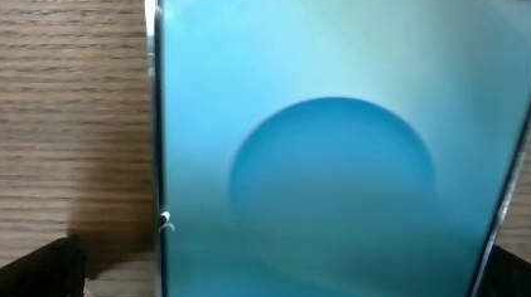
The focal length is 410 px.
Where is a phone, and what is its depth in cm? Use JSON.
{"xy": [355, 54], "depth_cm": 7.0}
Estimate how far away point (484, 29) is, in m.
0.07
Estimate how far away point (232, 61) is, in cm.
7.0
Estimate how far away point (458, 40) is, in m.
0.07
